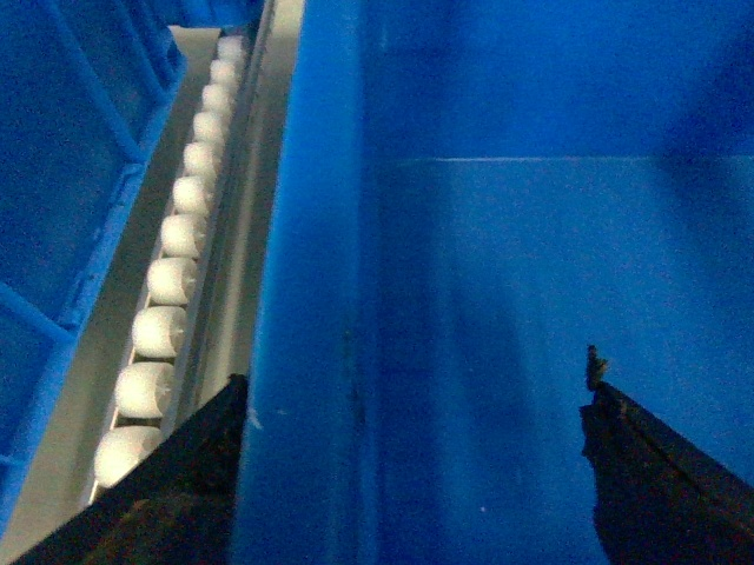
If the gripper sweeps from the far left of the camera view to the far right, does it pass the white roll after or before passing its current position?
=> before
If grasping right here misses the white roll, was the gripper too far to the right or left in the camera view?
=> right
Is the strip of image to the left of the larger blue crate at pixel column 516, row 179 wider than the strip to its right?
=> yes
